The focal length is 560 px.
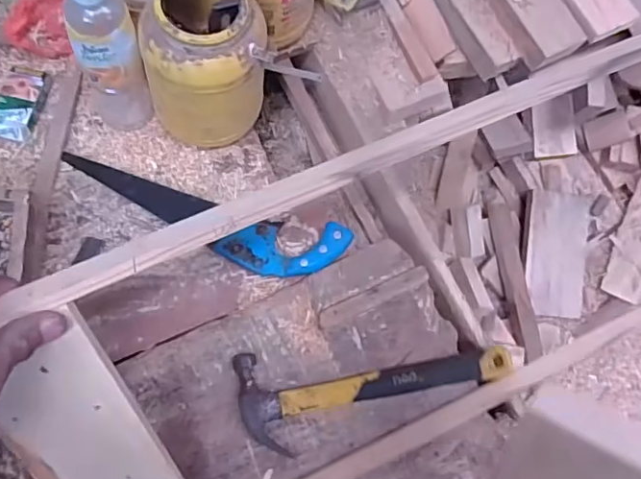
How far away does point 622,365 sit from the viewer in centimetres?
128.4

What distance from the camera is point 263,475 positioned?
2.102 ft

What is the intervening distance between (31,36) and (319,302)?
55.8 cm

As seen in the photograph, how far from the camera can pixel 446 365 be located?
0.686m

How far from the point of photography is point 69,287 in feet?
1.267

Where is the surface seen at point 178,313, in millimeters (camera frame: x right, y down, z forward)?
(-189, 98, 730)

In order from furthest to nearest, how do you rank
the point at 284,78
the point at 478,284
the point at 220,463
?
the point at 478,284, the point at 284,78, the point at 220,463

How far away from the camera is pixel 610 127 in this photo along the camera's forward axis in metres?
1.240

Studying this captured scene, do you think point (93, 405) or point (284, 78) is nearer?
point (93, 405)

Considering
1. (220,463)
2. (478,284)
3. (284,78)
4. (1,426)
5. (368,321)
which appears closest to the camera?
(1,426)

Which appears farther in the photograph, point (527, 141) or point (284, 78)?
point (527, 141)

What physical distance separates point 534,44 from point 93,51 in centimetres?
67.5

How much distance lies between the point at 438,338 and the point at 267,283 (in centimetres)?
23.4

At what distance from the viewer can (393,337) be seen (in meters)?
0.715

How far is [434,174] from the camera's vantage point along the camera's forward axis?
4.221 ft

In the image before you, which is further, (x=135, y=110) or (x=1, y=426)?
(x=135, y=110)

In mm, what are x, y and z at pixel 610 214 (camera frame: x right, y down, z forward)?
(645, -55, 1278)

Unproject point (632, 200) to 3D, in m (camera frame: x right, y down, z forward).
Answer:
(0.690, -0.086, 1.272)

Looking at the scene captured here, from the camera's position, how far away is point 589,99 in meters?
1.063

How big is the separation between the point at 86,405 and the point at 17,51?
63.0 cm

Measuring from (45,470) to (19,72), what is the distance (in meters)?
0.600

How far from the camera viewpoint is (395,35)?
0.881 meters

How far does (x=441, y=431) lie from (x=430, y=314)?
0.144 meters
